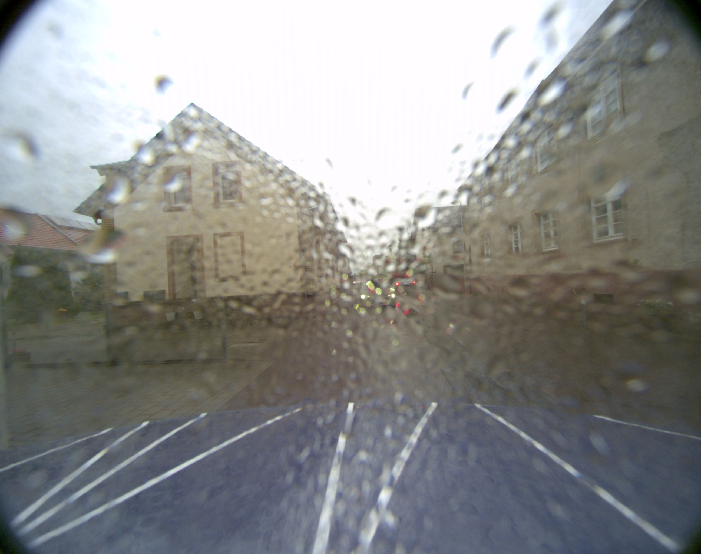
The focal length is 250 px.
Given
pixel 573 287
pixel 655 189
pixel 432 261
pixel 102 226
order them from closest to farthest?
pixel 655 189, pixel 573 287, pixel 102 226, pixel 432 261

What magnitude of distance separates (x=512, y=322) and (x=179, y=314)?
13.0m

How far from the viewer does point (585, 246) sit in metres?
7.20

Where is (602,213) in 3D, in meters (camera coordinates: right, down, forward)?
(7.32, -1.93, 7.17)

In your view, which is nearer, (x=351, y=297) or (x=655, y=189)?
(x=655, y=189)

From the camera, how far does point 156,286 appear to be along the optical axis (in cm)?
1066

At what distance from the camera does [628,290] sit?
19.6ft

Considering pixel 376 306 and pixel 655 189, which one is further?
pixel 376 306

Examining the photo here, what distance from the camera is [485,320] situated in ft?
26.8

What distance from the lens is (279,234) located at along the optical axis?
33.9ft

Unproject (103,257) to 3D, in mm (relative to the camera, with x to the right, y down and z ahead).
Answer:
(-10767, -974, 10662)

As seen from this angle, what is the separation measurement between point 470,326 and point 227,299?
30.6ft

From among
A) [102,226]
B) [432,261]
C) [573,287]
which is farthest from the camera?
[432,261]

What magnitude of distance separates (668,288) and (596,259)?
1.87m

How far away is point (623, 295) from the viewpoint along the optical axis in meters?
6.12

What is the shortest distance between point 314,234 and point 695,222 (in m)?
10.8

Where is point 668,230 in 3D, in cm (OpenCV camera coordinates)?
(666, -103, 518)

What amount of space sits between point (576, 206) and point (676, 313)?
3.74m

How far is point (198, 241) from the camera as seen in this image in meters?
10.5

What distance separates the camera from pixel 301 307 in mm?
10273

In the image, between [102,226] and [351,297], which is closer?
[102,226]

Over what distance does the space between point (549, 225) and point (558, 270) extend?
5.75 feet

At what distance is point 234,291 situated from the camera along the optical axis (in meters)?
10.4
